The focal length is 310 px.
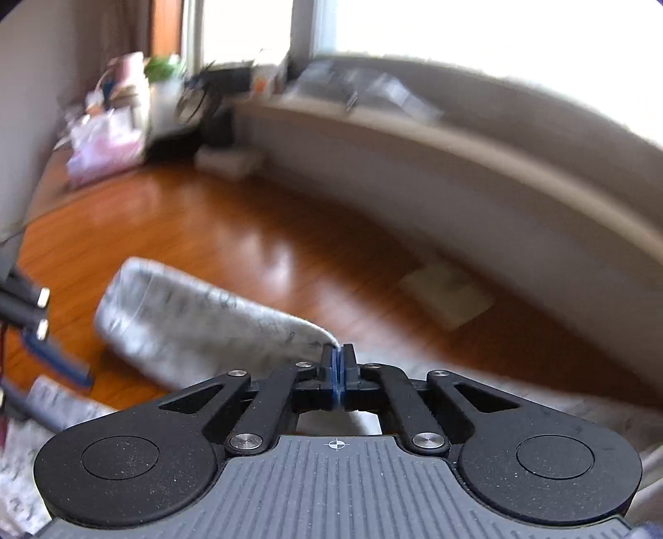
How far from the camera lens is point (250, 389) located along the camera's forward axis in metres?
0.085

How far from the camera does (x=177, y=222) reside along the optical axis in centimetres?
30.5

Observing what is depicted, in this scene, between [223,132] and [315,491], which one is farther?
[223,132]

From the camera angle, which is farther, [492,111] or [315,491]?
[492,111]

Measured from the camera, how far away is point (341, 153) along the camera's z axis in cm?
38.7

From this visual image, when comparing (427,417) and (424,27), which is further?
(424,27)

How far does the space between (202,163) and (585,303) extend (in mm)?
549

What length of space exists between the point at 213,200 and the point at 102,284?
185 millimetres

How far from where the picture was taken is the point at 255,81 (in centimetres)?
43.2

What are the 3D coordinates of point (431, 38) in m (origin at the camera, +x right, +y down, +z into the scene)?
(0.134, -0.340, 0.336)

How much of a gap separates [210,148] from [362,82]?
290mm

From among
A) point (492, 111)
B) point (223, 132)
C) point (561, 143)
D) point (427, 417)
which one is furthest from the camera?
point (223, 132)

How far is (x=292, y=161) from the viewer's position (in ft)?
1.509

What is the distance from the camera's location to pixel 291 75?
46.5 centimetres

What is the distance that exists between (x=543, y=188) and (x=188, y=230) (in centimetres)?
32.5

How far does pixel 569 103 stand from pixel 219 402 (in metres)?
0.389

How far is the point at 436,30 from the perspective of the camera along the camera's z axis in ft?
1.066

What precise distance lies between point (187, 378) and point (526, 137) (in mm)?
388

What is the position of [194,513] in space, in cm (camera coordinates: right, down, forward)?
(-2.4, 3.9, 3.6)

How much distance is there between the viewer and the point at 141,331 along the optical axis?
14.7 cm

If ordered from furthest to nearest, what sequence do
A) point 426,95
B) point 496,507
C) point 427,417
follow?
point 426,95, point 427,417, point 496,507

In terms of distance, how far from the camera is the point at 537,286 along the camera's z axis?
0.823ft

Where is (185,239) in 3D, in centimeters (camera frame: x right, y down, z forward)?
(-15.0, -3.7, 27.9)
